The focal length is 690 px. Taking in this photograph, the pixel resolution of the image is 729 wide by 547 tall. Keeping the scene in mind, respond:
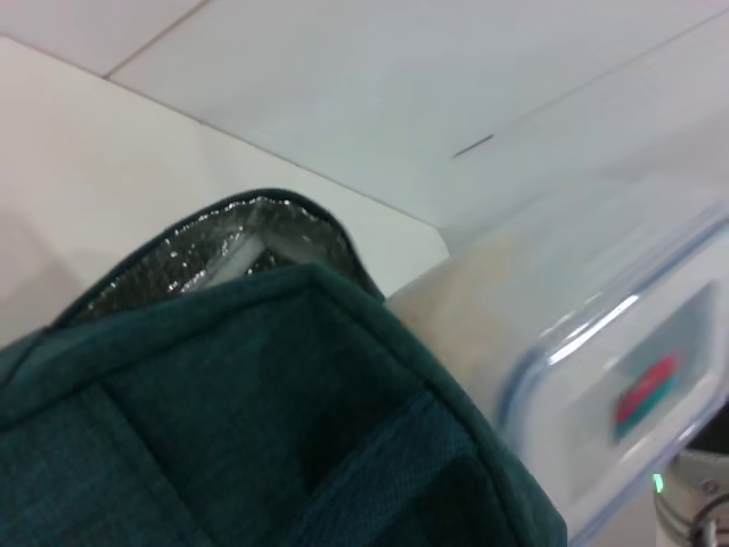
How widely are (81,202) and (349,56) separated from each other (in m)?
0.220

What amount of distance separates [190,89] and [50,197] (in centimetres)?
15.4

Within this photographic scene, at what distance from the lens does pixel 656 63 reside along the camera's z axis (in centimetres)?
65.3

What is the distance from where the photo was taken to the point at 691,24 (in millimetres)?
602

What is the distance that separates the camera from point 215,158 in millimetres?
531

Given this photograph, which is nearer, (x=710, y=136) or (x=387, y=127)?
(x=387, y=127)

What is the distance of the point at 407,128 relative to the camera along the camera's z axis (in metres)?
0.636

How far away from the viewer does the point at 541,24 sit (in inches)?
21.05

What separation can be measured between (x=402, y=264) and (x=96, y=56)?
44.0 cm

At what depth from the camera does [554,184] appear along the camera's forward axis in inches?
35.60

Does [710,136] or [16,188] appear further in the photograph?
[710,136]

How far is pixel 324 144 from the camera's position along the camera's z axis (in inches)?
24.54

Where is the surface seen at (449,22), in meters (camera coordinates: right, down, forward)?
(0.065, -0.181, 0.498)

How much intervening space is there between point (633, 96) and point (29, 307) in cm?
61.0

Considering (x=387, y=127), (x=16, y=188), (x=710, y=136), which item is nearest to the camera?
(x=16, y=188)

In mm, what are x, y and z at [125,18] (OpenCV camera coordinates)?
(-134, -149, 406)

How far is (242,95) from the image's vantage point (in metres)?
0.513

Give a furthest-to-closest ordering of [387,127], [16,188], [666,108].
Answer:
[666,108]
[387,127]
[16,188]

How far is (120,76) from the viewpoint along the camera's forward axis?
45.4cm

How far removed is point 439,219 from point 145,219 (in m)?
0.544

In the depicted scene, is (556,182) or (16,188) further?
(556,182)

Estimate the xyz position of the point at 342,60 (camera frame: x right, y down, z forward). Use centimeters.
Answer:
(-1.1, -15.7, 50.7)

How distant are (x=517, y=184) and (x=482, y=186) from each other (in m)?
0.054
